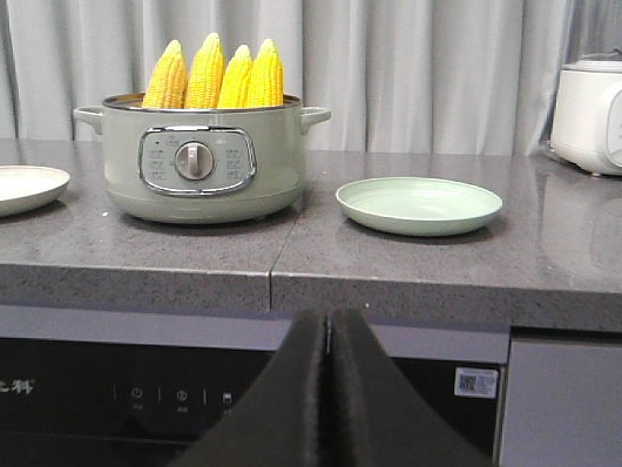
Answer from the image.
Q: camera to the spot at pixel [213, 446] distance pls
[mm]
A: Approximately 72 mm.
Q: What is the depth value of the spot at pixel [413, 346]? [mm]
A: Approximately 561 mm.
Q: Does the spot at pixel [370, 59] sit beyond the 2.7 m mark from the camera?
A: No.
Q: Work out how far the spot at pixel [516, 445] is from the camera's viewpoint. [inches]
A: Approximately 22.8 in.
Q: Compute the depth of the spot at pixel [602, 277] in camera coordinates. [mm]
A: Approximately 539 mm.
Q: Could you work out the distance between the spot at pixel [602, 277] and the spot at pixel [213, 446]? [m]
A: Approximately 0.546 m.
